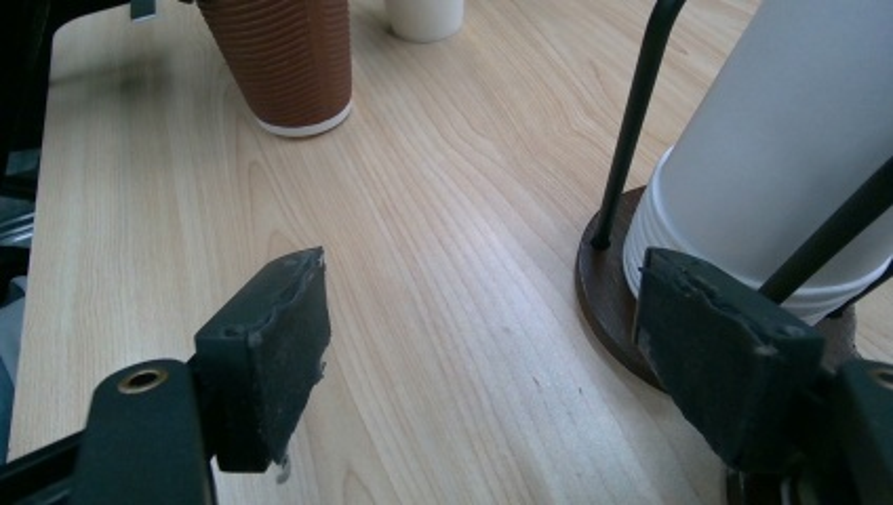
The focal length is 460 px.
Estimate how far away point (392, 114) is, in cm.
28.6
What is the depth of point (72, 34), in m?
0.38
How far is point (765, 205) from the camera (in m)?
0.12
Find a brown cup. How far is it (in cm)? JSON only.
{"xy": [283, 36], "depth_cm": 22.3}
